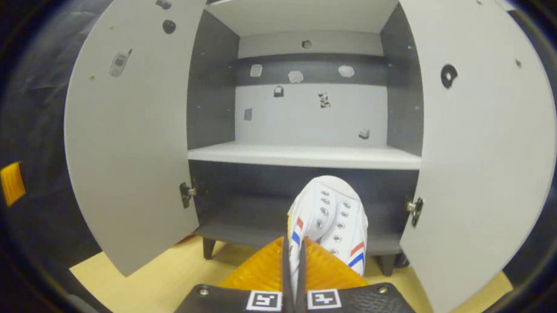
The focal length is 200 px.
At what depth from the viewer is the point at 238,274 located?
0.09 m

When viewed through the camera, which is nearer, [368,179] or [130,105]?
[130,105]

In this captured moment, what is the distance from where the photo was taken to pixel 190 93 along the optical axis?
0.41 m

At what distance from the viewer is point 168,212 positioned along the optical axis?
0.34 meters

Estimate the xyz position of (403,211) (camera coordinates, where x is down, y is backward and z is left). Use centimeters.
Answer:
(15.1, -38.2, -29.8)

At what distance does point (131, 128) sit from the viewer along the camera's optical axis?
0.799ft

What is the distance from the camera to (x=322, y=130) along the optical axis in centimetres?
62.3

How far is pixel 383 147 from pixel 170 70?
61.8cm

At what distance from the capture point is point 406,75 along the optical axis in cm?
35.5

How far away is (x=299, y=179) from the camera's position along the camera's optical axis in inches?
25.40

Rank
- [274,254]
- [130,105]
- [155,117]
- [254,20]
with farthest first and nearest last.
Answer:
[254,20] > [155,117] > [130,105] > [274,254]

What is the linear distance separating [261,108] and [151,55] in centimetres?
43.8

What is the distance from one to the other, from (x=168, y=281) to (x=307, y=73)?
2.674ft

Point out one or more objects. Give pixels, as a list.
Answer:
- white shoe (330, 221)

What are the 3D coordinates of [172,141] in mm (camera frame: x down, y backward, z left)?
(-35, -349, 214)

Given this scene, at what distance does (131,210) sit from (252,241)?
259 mm

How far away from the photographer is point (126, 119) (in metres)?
0.23

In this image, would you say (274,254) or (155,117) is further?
(155,117)
